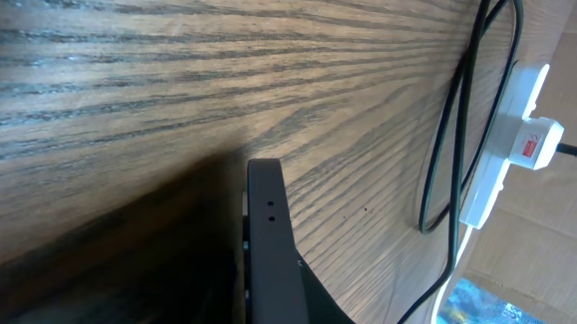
**distance from fingertips to the socket located at (497, 168)?
(A) 656 millimetres (B) 394 millimetres**
(B)

**Where does the white plug located at (536, 143) sit laterally compared with the fingertips?
(A) right 289 millimetres (B) left 289 millimetres**
(A)

**how far ahead along the gripper direction is the white plug located at (536, 143)
(A) 230 millimetres (B) 116 millimetres (C) 58 millimetres**
(A)

